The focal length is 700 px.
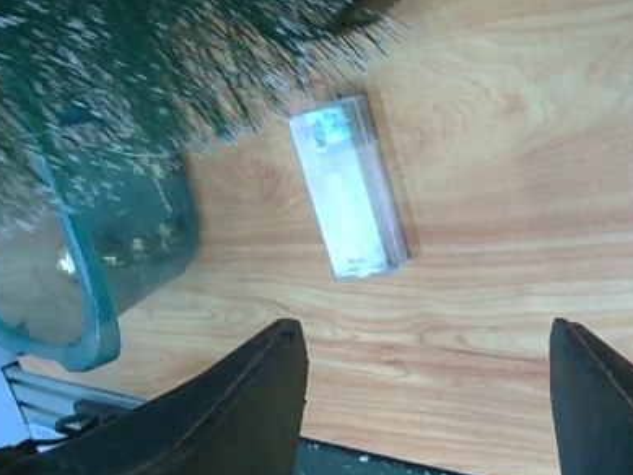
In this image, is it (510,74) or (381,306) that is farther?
(381,306)

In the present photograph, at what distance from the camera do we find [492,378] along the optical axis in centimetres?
29.8

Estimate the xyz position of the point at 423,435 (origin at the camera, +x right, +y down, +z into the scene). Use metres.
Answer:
(0.055, 0.100, 0.347)

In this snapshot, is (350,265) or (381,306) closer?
(350,265)

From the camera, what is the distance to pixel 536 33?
0.229 m

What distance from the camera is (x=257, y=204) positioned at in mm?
384

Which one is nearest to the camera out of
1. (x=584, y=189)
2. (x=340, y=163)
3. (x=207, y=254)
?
(x=584, y=189)

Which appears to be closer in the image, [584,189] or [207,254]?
[584,189]

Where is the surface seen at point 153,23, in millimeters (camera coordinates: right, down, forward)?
(-41, -56, 192)

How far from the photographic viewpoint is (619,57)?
21.0cm

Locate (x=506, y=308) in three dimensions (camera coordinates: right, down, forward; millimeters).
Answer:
(79, 29, 279)

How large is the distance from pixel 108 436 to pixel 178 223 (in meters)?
0.354

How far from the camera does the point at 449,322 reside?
1.006ft

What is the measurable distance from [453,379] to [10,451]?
0.414m

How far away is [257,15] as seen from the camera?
0.202m

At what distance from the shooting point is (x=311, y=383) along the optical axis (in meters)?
0.406

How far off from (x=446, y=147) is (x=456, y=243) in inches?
1.61

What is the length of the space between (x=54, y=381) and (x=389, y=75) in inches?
23.35

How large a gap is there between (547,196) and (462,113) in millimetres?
46

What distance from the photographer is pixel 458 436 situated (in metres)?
0.329

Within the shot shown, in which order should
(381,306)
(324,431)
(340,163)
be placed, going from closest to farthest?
(340,163) < (381,306) < (324,431)

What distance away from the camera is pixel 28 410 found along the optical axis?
859 millimetres
